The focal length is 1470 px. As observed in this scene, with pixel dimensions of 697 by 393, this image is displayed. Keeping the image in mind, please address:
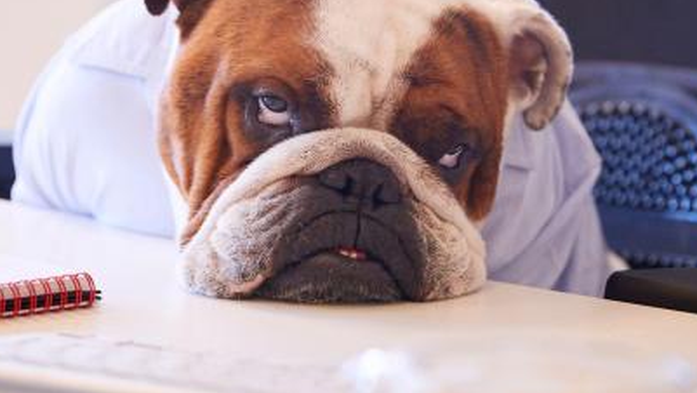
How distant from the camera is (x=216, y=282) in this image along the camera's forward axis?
3.12 feet

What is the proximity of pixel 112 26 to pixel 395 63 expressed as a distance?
11.8 inches

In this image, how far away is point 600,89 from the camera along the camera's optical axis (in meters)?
1.41

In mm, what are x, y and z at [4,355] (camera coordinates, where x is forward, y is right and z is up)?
(678, -160, -74)

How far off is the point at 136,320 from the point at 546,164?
1.33ft

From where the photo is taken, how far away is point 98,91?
1.16 metres

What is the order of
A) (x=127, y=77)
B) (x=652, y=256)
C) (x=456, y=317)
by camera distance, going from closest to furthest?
(x=456, y=317)
(x=127, y=77)
(x=652, y=256)

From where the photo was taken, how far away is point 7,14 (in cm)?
351

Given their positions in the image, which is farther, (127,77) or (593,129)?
(593,129)

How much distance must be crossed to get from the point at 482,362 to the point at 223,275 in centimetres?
52

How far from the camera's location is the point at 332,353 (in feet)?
2.66

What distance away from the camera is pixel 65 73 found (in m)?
1.21

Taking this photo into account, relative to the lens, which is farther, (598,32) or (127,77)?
(598,32)

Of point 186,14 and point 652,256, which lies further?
point 652,256

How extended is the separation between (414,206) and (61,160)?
0.37 m

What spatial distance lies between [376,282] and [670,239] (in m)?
0.51

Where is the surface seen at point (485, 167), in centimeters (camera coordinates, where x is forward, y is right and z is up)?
(103, 9, 2)

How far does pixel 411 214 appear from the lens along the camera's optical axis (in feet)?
3.17

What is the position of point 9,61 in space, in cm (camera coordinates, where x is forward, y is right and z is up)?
(353, -82, 33)

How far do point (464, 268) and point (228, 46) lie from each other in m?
0.22

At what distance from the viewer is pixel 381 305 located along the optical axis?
0.97 meters

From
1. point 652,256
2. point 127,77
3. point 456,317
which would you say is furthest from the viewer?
point 652,256

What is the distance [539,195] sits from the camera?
1.13 metres
